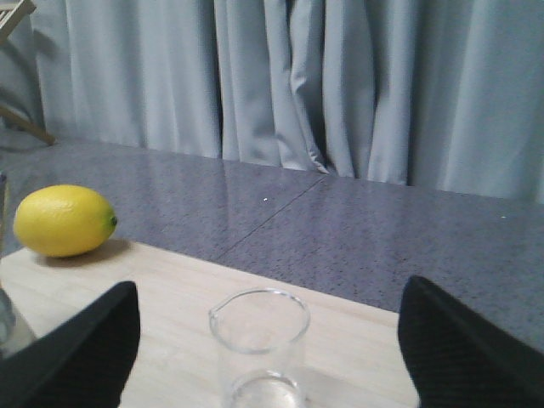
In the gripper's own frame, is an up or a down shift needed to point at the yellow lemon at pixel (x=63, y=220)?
Down.

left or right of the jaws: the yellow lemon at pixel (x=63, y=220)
Left.

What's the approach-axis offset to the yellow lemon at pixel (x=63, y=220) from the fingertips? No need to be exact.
226 millimeters.

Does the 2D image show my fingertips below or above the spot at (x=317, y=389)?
Above.

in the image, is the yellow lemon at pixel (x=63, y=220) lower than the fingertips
No.

